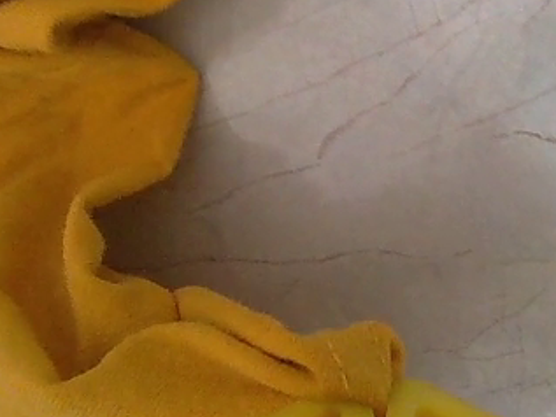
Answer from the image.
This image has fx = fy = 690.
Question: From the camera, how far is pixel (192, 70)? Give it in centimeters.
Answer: 15.4 cm

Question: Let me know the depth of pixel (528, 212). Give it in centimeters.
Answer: 13.4 cm

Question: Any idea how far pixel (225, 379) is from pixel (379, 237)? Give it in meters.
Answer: 0.055 m

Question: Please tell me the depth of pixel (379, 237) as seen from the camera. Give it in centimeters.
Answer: 14.7 cm

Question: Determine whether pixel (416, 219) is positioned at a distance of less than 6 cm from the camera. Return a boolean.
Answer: false

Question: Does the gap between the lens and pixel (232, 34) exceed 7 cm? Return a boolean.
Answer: true

